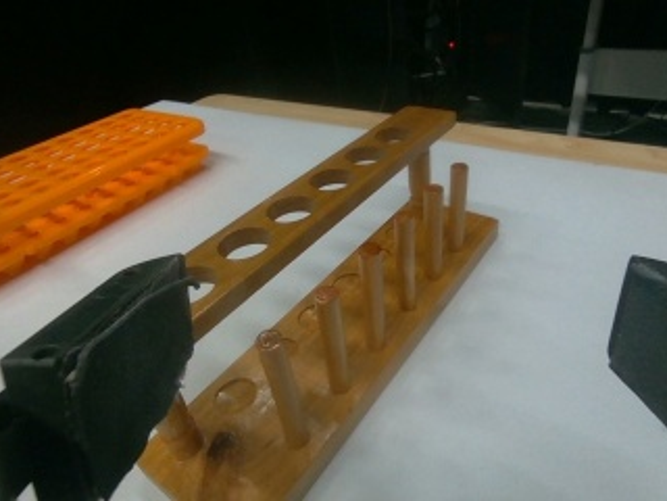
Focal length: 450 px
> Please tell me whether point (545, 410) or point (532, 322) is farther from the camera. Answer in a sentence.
Point (532, 322) is farther.
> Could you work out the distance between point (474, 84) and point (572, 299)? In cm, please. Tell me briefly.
~200.7cm
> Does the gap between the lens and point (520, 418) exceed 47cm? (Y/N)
N
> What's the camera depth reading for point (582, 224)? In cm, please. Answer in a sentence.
The depth is 30.8cm.
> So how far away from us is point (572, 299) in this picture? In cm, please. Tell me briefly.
Close to 25.2cm.
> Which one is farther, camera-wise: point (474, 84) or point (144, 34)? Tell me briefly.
point (474, 84)
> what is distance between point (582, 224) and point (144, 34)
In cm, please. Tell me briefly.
Best guess: 136.7cm.
